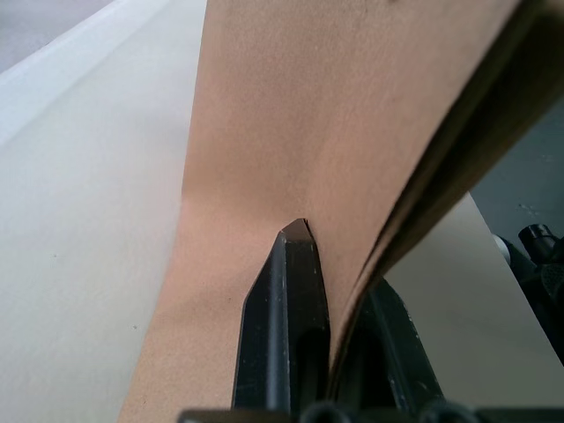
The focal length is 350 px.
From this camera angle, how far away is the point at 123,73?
0.961 feet

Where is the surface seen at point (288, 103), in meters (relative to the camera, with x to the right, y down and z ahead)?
(0.002, -0.034, 0.103)

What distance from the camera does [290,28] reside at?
3.77 inches

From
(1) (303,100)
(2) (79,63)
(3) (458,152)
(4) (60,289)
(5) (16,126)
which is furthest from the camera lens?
(2) (79,63)

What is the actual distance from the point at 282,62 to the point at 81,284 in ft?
0.422

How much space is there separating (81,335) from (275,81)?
0.123m

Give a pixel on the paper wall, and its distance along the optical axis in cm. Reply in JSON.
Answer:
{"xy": [291, 115], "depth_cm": 10.3}

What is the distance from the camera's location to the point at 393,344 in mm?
61

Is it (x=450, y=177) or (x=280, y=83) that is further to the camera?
(x=280, y=83)

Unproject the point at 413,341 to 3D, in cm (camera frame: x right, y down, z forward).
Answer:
(2.4, 2.2, 6.3)

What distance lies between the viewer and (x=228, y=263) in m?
0.121

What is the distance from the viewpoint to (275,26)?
0.100m

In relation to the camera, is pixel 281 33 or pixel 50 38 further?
pixel 50 38

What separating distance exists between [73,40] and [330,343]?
14.89 inches

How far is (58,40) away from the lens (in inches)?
12.36

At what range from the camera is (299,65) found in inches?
3.77

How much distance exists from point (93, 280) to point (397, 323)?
5.52 inches

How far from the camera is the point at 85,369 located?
0.129 meters
